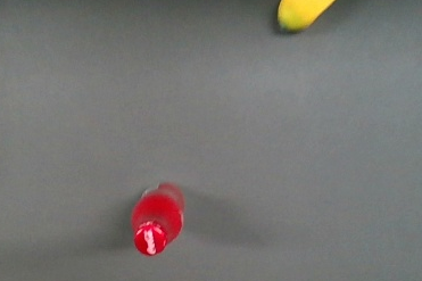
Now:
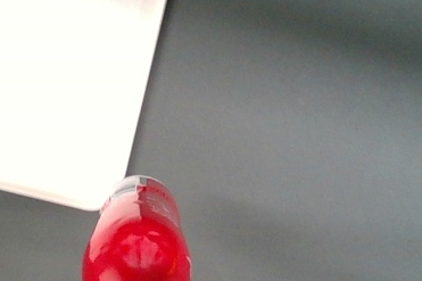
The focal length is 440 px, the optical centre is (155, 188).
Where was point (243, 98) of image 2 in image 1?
[68, 65]
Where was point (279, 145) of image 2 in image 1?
[111, 98]
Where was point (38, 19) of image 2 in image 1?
out of view
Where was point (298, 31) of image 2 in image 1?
out of view
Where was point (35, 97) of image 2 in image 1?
out of view
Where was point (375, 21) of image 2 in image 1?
out of view
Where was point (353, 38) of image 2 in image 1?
out of view
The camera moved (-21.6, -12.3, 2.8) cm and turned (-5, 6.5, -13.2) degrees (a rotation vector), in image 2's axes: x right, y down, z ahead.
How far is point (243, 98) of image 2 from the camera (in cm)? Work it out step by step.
Same point in image 1: (68, 65)
Lens distortion: small
With the camera's turn undone = (68, 65) rotated by (5, -6.5, 13.2) degrees = (49, -5)
Shift in x = 49 - 243 = -194 px
Pixels from centre = 49 - 155 = -106 px
Depth = (focal length * move right - pixels from centre * move ahead) / shift = (440 * (-21.6) - (-106) * 2.8) / (-194) = (-9504 - (-296.8)) / (-194) = -9207.2 / (-194) = 47.5 cm
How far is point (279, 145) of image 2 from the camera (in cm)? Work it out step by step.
Same point in image 1: (111, 98)
Lens distortion: small
With the camera's turn undone = (111, 98) rotated by (5, -6.5, 13.2) degrees = (86, 42)
Shift in x = 86 - 279 = -193 px
Pixels from centre = 86 - 155 = -69 px
Depth = (focal length * move right - pixels from centre * move ahead) / shift = (440 * (-21.6) - (-69) * 2.8) / (-193) = (-9504 - (-193.2)) / (-193) = -9310.8 / (-193) = 48.2 cm
